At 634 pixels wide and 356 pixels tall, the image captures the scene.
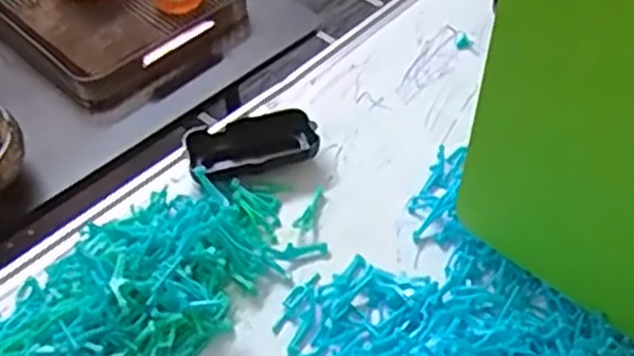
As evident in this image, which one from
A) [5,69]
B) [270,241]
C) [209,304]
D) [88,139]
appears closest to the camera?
[209,304]

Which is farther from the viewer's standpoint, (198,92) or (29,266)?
(198,92)

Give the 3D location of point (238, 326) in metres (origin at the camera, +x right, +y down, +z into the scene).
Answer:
(-0.056, 0.106, 0.563)

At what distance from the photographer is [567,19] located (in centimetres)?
56.9

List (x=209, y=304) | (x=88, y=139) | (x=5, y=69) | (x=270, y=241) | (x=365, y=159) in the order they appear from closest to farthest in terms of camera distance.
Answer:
(x=209, y=304), (x=270, y=241), (x=365, y=159), (x=88, y=139), (x=5, y=69)

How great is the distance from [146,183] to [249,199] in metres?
0.090

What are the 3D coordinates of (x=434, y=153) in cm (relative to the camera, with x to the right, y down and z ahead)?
(10.1, -2.1, 67.4)

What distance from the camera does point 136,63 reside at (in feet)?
2.923

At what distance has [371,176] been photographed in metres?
0.665

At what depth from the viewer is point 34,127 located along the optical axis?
896 millimetres

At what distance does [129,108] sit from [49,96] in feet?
0.352

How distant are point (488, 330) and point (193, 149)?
0.919 feet

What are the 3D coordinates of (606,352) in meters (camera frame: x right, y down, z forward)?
(0.194, 0.117, 0.524)

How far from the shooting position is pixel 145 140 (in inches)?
34.21

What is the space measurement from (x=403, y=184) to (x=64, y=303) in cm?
28.1

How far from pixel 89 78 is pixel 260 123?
0.291 m

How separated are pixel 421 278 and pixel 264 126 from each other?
0.200m

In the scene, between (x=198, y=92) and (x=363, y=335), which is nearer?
(x=363, y=335)

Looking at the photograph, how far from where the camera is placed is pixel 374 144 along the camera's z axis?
68.9 cm

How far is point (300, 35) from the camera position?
3.177 ft

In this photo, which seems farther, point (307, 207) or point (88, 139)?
point (88, 139)

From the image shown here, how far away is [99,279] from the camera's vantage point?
54.3cm

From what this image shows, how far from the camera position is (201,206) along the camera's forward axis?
2.005 ft
